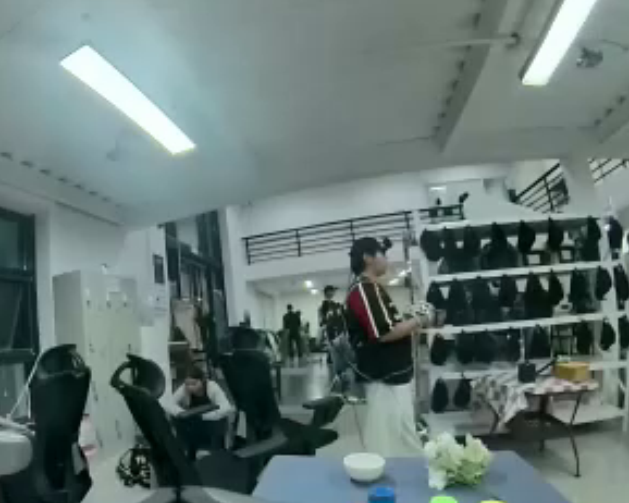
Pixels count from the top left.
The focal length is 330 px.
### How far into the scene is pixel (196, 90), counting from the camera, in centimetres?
I'd estimate 234.6 centimetres.

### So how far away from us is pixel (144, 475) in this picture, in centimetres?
Around 188.6 centimetres.

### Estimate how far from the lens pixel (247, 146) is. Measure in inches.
The camera is 129.3 inches from pixel (247, 146).

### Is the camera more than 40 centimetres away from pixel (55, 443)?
Yes.

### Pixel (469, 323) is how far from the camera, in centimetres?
Somewhere near 283.1 centimetres.

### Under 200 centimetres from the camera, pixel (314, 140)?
No.

